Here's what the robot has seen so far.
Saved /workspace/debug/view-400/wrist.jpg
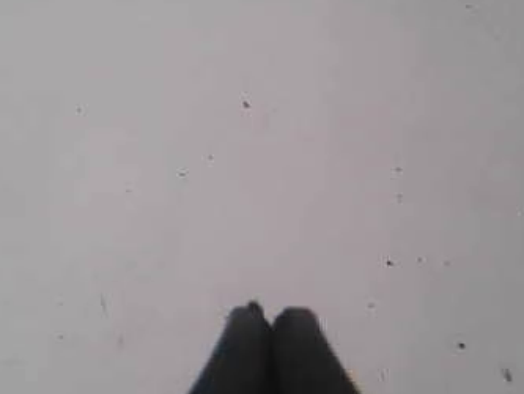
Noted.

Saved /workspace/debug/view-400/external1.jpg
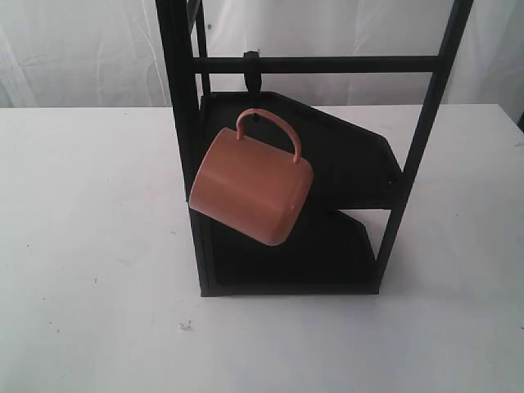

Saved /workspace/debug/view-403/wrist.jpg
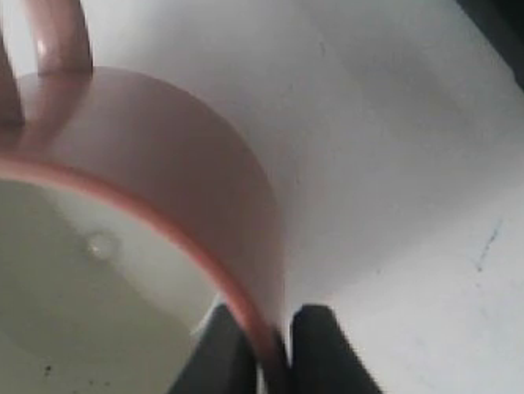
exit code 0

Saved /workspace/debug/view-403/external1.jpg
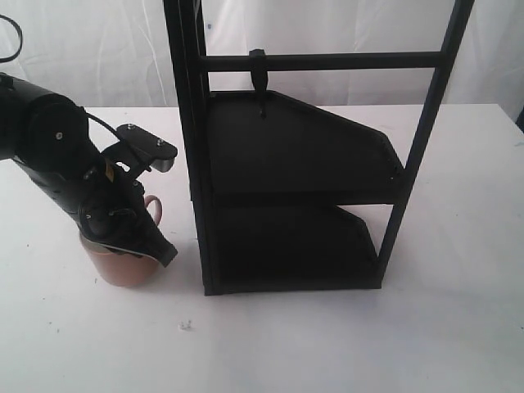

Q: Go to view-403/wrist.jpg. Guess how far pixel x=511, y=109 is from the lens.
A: I'd estimate 18.9 cm.
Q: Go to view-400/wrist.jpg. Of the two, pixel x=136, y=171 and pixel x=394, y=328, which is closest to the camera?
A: Pixel x=394, y=328, by the look of it.
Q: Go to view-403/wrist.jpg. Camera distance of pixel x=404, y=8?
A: It's 18.9 cm away.
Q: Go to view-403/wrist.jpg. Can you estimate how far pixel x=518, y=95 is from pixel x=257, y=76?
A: Roughly 6.4 cm.
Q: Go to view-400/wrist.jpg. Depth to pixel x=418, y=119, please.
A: The camera is 33.8 cm from pixel x=418, y=119.
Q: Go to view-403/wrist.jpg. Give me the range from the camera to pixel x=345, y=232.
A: 19.4 cm, roughly.
